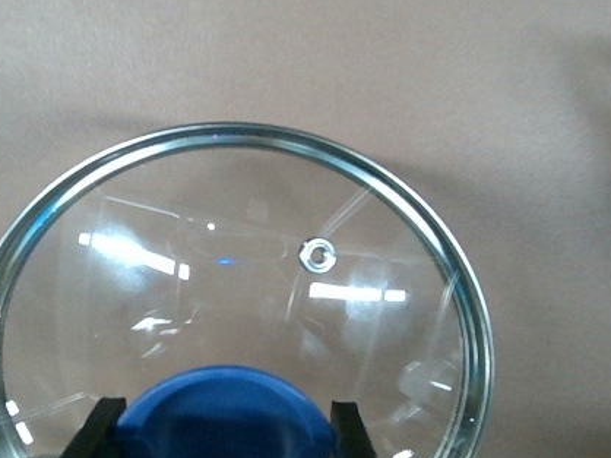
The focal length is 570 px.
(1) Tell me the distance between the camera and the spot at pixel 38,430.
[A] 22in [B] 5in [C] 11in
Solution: [C] 11in
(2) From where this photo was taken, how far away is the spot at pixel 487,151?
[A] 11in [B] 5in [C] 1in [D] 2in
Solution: [A] 11in
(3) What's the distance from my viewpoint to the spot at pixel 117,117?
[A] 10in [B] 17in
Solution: [A] 10in
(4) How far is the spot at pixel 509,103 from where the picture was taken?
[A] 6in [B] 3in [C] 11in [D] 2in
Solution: [C] 11in
